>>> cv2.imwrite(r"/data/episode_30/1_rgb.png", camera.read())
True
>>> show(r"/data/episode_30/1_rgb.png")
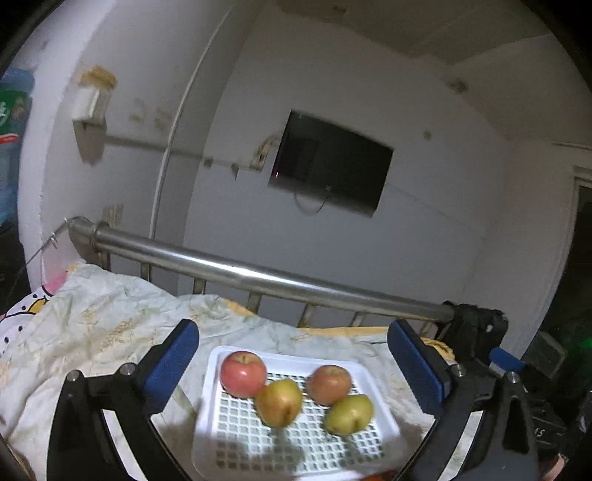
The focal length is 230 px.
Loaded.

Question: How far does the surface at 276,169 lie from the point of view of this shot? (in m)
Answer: 1.35

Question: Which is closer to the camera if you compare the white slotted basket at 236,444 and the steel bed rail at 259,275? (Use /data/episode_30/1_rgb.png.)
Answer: white slotted basket

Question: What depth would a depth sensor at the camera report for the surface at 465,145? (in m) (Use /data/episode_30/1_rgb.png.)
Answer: 1.45

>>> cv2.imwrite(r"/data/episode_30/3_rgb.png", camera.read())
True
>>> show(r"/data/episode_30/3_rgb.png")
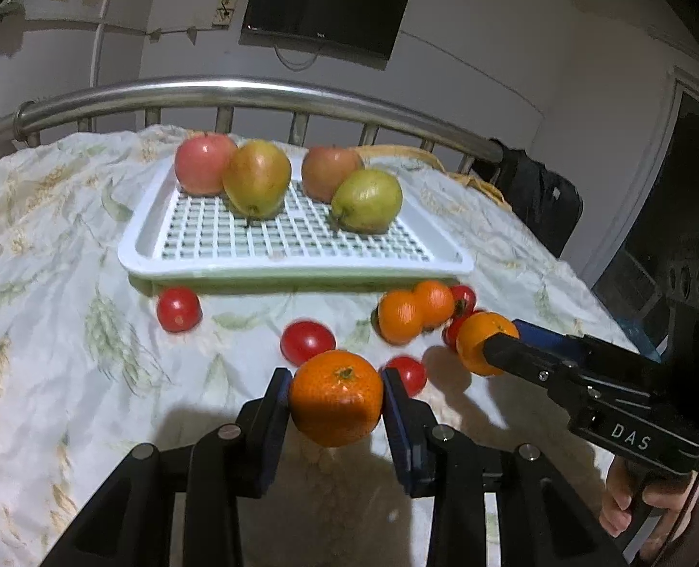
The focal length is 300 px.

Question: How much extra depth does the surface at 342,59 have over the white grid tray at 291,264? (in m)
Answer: 1.03

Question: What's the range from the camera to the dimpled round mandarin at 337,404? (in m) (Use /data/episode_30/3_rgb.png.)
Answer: 0.10

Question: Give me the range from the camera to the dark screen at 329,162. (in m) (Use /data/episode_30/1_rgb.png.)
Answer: 1.37

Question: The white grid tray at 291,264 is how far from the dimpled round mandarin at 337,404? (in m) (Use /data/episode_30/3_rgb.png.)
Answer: 0.12

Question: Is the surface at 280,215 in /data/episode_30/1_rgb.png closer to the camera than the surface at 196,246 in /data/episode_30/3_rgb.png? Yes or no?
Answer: No.

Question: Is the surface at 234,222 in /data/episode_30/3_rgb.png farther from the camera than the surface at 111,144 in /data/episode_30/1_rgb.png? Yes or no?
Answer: No.

